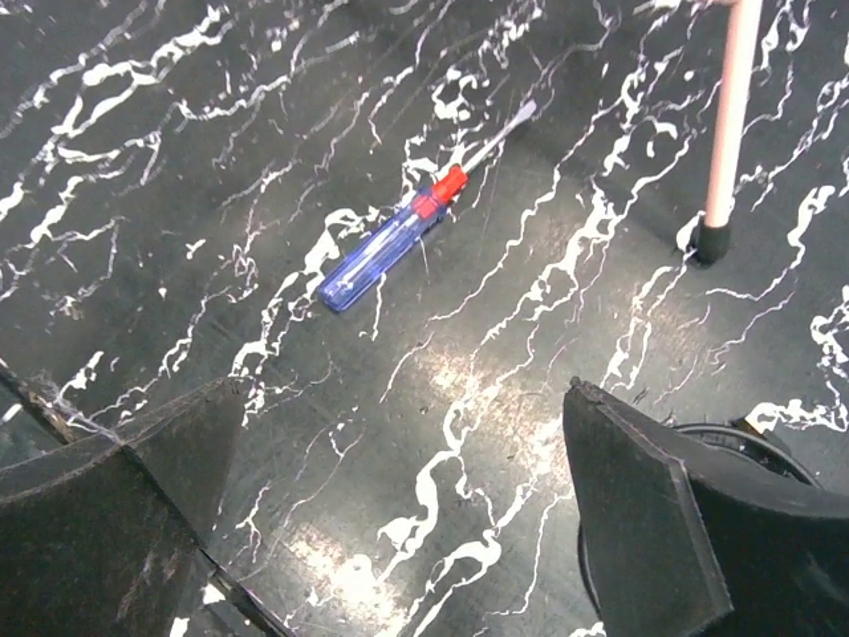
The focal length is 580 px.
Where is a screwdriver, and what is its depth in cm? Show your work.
Location: (390, 242)
Edges: (327, 303), (535, 106)
Apparent size = sqrt((535 - 327)^2 + (303 - 106)^2) = 286 px
True size ≈ 19.5 cm
Depth = focal length * true size / apparent size = 580 * 19.5 / 286 = 39.5 cm
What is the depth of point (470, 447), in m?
0.343
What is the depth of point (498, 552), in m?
0.327
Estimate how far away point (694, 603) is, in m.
0.078
